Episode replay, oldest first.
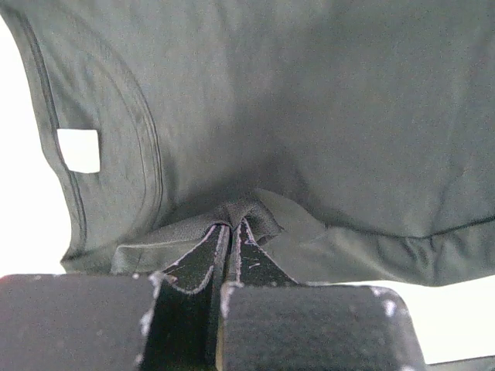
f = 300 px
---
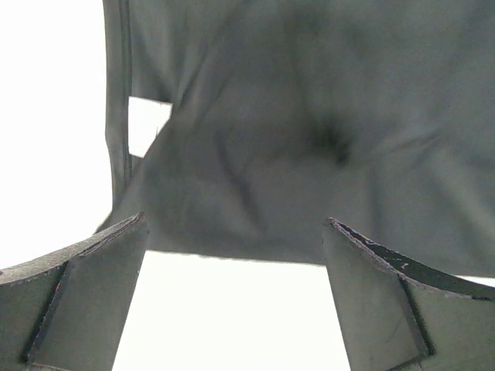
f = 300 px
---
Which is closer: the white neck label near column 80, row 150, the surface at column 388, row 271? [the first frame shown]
the white neck label near column 80, row 150
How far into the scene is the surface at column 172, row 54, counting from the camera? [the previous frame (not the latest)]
approx. 21.0 cm
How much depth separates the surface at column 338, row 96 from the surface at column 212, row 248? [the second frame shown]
approx. 4.1 cm
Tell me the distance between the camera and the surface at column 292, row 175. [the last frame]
approx. 21.5 cm
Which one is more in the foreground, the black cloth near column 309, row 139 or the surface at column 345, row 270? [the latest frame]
the surface at column 345, row 270
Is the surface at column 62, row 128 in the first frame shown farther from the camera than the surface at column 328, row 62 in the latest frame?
yes
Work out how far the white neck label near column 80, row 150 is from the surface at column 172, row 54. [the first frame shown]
approx. 10.2 cm
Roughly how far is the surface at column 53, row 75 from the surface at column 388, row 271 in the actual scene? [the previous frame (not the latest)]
approx. 33.1 cm
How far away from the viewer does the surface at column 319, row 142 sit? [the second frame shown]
approx. 20.6 cm
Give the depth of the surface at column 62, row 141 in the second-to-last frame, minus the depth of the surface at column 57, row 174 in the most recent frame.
3.1 cm
